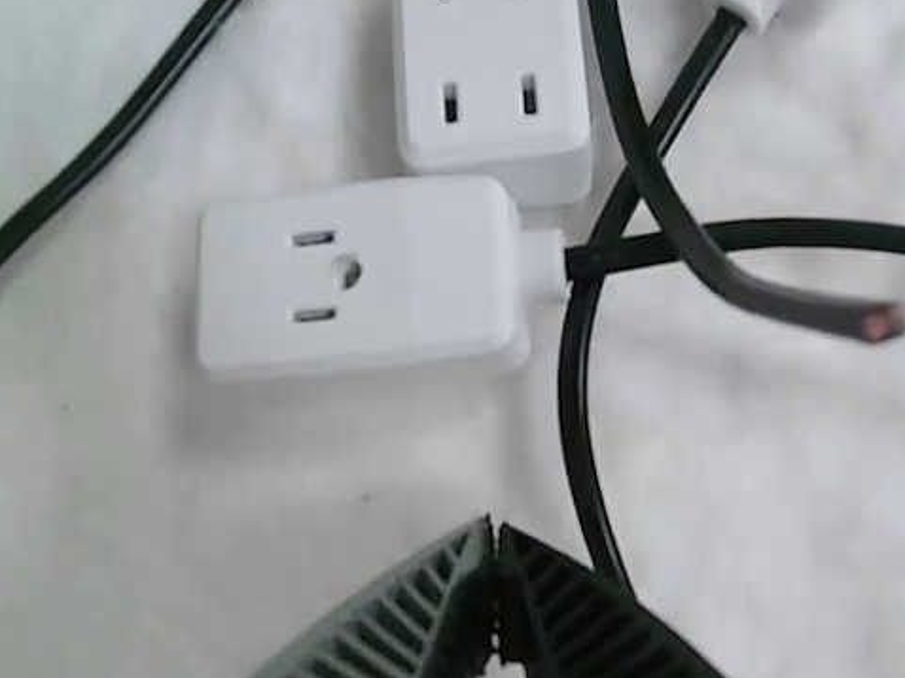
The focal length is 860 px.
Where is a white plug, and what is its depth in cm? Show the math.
Location: (491, 57)
Edge pixels: (396, 68), (584, 68)
Apparent span = 584 - 396 = 188 px
Physical span ≈ 3.4 cm
Distance = focal length · physical span / apparent span = 860 · 3.4 / 188 = 15.6 cm
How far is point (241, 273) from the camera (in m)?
0.149
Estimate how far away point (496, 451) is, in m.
0.164
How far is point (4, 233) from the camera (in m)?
0.188
